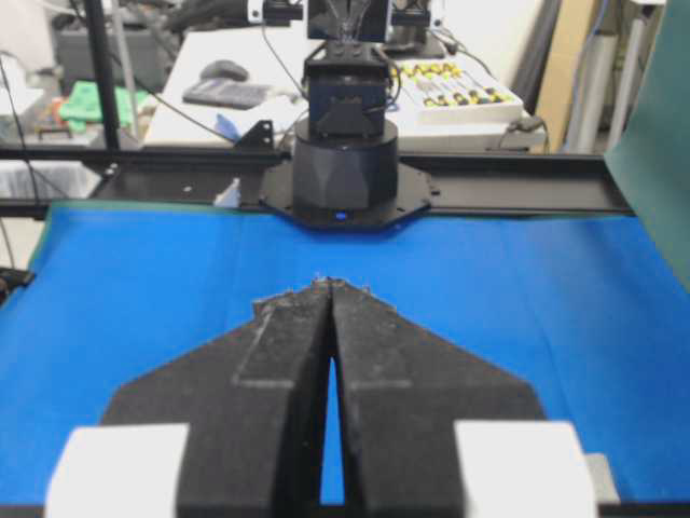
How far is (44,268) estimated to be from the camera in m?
0.709

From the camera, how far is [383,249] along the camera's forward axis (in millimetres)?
768

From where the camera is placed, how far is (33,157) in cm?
96.1

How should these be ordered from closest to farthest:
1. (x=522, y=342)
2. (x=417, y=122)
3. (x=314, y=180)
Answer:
(x=522, y=342)
(x=314, y=180)
(x=417, y=122)

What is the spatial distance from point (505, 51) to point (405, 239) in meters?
1.722

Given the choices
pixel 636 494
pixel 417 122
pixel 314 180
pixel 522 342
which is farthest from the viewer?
pixel 417 122

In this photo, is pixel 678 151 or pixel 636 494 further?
pixel 678 151

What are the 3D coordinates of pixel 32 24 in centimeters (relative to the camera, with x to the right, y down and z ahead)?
(-140.3, -111.5, 318.8)

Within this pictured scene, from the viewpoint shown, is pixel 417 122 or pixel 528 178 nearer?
pixel 528 178

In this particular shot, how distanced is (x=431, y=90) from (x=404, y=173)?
0.443 m

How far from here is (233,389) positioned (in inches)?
3.19

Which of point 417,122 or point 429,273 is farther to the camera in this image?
point 417,122

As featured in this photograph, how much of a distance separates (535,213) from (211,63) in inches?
32.83

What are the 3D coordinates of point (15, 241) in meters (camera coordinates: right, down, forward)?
(-0.367, -0.031, 0.791)

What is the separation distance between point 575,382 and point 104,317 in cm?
41.9

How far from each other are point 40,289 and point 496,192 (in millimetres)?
556

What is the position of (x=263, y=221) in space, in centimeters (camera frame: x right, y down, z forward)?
(-8.9, -5.5, 81.2)

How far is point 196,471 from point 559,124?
8.916ft

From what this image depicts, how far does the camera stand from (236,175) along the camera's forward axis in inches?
36.41

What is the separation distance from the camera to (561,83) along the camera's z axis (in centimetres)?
254.4

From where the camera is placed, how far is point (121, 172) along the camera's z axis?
0.924m

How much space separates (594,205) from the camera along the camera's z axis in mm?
882

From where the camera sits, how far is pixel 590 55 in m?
2.422
